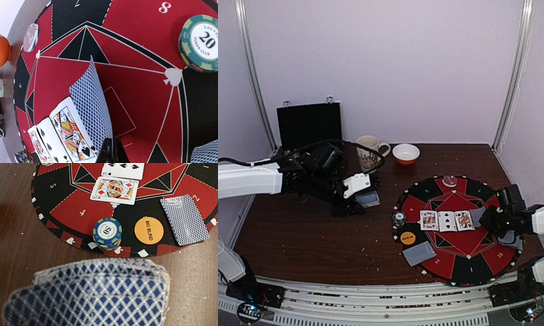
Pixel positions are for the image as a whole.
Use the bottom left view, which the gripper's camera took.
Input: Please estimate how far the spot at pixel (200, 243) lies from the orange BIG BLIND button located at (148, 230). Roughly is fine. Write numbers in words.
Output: nine centimetres
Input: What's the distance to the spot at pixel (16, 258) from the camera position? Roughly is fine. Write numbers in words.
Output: twenty-seven centimetres
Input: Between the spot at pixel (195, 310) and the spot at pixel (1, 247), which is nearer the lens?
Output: the spot at pixel (195, 310)
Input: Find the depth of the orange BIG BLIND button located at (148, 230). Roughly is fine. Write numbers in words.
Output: twenty-four centimetres
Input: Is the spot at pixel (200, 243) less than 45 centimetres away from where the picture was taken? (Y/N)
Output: Y
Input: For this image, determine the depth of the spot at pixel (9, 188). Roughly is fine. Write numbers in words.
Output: thirty-five centimetres
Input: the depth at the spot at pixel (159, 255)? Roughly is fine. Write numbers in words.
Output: twenty-three centimetres
